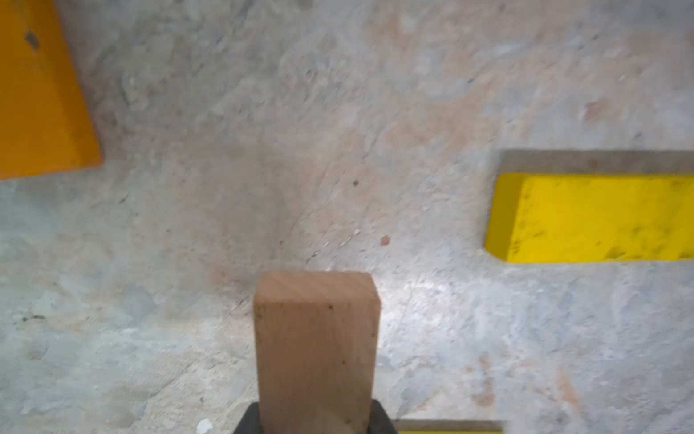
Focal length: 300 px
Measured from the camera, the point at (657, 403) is 165 millimeters away.
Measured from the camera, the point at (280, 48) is 99 millimeters away.
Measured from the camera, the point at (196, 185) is 103 millimeters away.
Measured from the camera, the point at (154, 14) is 91 millimeters away.
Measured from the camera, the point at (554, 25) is 113 millimeters away.
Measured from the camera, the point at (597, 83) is 120 millimeters away.
